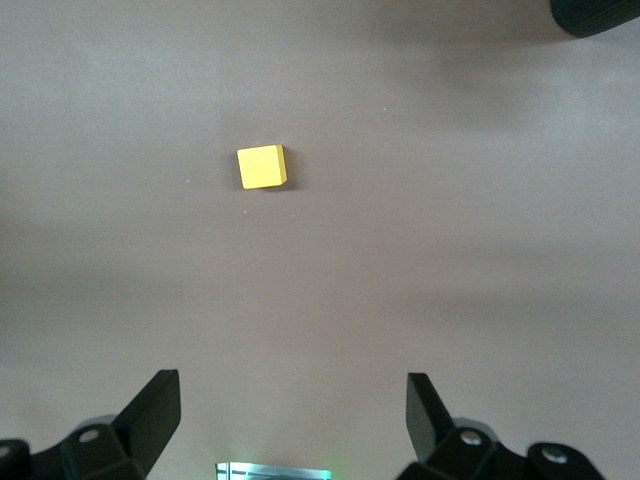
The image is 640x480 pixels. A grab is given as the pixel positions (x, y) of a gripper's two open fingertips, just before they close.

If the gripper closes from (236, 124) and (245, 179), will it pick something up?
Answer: No

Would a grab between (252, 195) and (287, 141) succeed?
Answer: Yes

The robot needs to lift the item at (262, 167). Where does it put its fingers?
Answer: [[238, 169], [292, 162]]

